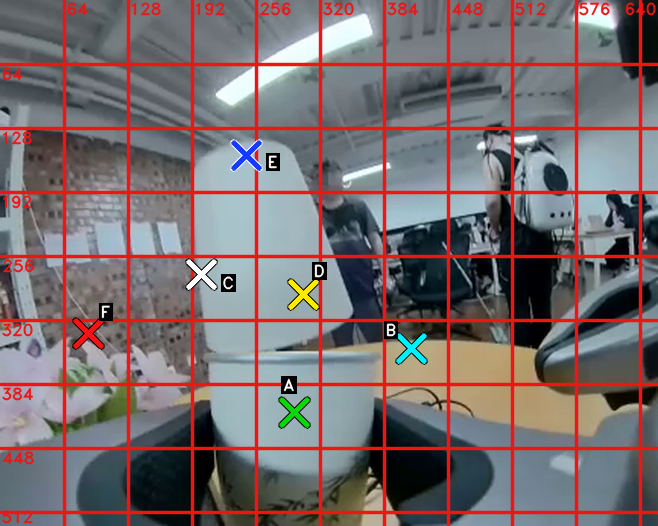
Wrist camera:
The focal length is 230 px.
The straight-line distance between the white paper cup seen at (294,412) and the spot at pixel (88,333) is 175 cm.
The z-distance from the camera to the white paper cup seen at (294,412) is 6 cm.
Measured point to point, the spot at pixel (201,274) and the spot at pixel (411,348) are 55 cm apart.
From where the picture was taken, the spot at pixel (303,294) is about 17 cm away.
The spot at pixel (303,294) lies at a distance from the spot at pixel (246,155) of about 12 cm.
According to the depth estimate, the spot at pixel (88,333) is 92 cm from the camera.
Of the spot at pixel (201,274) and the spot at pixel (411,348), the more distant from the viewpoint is the spot at pixel (411,348).
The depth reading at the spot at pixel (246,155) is 17 cm.
